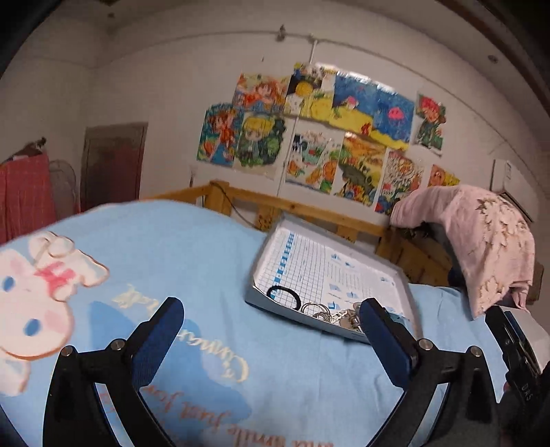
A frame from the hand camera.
If you measured from the camera, how much farther would point column 314, row 172 be than point column 231, row 416? Answer: around 947 mm
If you measured from the camera, how much farther would point column 301, row 111 be than point column 366, row 289? Answer: around 589 mm
If you measured from the camera, how much farther would point column 316, row 117 be than the blue bedspread near column 193, row 248? Answer: around 666 mm
If you measured from the camera, how much farther would point column 177, row 226 be than the shallow grey tray near column 256, row 299? Answer: around 77 mm
What is the depth value of point column 416, row 249? Answer: around 855 mm
Judging from the image, how far is the blue bedspread near column 193, row 248 from the shallow grey tray near column 256, row 299? Answer: around 139 mm
Measure how far point column 316, row 117 and point column 314, row 172 are from each other. Answer: around 316 mm
